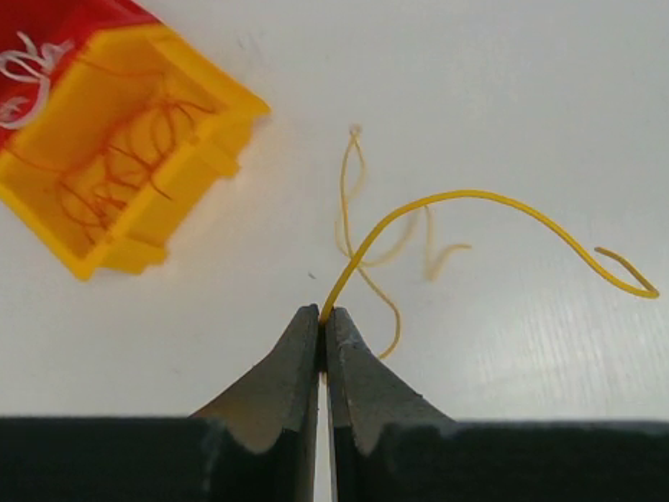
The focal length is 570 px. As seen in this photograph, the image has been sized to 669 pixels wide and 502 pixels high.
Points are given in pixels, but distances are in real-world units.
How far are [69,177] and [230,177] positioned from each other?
135 millimetres

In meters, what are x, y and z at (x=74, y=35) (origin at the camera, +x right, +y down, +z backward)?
(-0.230, -0.191, -0.493)

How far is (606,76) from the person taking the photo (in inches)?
15.85

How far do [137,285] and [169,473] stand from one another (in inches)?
17.55

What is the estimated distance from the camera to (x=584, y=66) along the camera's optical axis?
40.7 centimetres

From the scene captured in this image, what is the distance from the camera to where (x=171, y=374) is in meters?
0.434

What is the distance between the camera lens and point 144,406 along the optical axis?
43.5 cm

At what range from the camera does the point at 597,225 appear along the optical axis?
0.389 metres

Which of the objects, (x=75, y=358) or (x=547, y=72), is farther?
(x=75, y=358)

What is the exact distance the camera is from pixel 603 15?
16.14 inches

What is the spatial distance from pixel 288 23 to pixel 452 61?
13.7cm

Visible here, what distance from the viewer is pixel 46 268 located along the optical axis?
1.544 feet

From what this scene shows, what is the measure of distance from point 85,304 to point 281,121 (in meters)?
0.218

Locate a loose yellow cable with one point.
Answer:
(498, 199)

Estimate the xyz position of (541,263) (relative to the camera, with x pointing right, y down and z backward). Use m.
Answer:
(0.144, 0.009, -0.393)

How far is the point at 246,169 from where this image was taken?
1.465 feet

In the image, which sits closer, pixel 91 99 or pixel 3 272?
pixel 91 99
